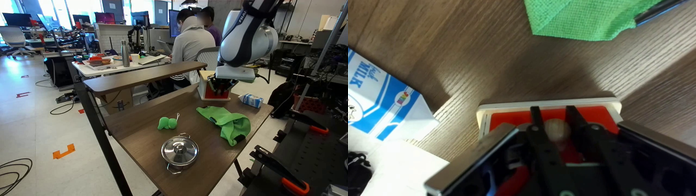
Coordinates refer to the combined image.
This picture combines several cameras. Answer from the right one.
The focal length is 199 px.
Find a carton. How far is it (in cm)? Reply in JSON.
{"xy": [389, 101], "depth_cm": 17.0}
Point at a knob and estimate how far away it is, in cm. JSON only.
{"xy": [556, 130], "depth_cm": 15.2}
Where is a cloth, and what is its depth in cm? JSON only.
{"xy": [582, 24], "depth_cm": 16.2}
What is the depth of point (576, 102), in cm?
20.4
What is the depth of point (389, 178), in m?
1.497
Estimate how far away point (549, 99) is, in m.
0.212
